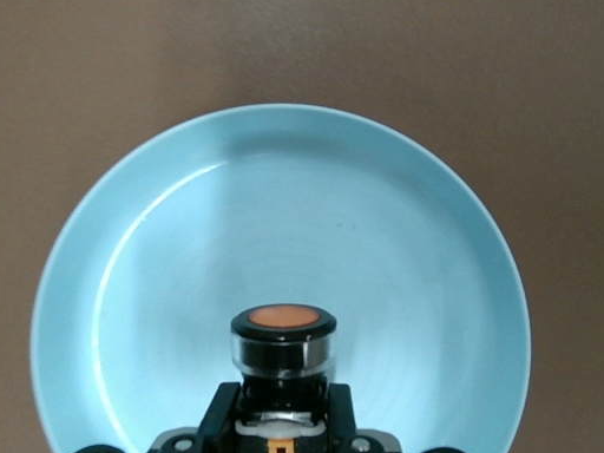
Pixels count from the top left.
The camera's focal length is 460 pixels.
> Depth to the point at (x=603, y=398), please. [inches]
About 7.4 in
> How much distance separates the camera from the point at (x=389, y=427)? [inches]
About 7.2 in
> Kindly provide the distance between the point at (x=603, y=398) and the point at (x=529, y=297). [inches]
About 2.2 in
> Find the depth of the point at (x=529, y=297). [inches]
About 7.4 in
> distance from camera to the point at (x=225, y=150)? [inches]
About 7.0 in
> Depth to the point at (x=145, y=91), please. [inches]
About 7.4 in
